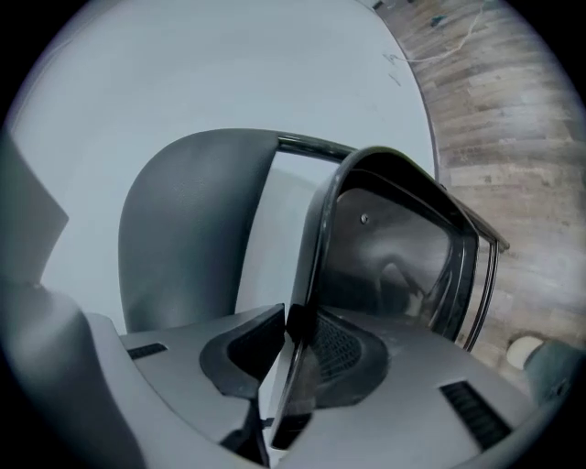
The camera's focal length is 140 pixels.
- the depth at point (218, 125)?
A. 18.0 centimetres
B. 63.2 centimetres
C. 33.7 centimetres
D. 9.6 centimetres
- A.
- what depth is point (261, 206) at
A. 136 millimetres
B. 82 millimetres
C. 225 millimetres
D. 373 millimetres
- C.
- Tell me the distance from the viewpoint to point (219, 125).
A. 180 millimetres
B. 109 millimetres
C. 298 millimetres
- A.
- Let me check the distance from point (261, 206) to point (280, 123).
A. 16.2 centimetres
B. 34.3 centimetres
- A.
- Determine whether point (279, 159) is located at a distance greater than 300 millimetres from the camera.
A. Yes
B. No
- B.
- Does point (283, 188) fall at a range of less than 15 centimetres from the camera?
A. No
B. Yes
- A.
